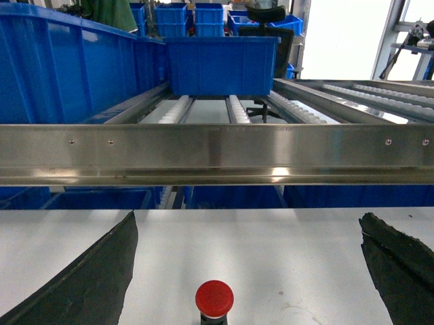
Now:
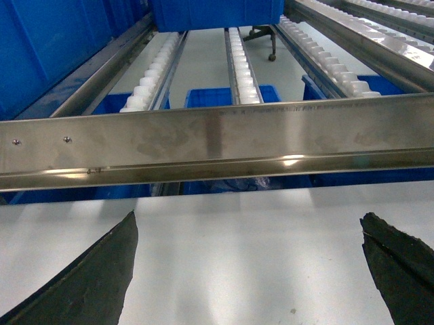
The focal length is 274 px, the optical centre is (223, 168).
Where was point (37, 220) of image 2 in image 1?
[59, 222]
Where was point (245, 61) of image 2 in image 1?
[243, 112]
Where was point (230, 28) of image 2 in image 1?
[230, 95]
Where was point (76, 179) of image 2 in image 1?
[108, 177]
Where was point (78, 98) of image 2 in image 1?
[117, 121]
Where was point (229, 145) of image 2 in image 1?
[231, 154]
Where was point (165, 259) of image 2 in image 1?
[171, 253]
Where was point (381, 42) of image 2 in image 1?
[344, 103]
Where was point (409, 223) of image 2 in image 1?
hidden
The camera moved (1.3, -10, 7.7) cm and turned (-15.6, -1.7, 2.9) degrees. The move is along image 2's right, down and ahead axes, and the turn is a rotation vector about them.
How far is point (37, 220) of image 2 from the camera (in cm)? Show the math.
Match in image 1: (59, 222)
Lens distortion: small
Without the rotation = (59, 222) rotated by (15.6, 1.7, -2.9) degrees = (74, 154)
Parallax in y = 154 - 220 = -66 px
Pixels from centre = 154 - 168 = -14 px
Depth = (focal length · move down - pixels from centre · move ahead) / parallax = (274 · (-10) - (-14) · 7.7) / (-66) = (-2740 - (-107.8)) / (-66) = -2632.2 / (-66) = 39.9 cm
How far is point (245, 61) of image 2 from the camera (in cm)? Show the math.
Match in image 1: (243, 112)
Lens distortion: small
Without the rotation = (243, 112) rotated by (15.6, 1.7, -2.9) degrees = (249, 26)
Parallax in y = 26 - 61 = -35 px
Pixels from centre = 26 - 168 = -142 px
Depth = (focal length · move down - pixels from centre · move ahead) / parallax = (274 · (-10) - (-142) · 7.7) / (-35) = (-2740 - (-1093.4)) / (-35) = -1646.6 / (-35) = 47.0 cm
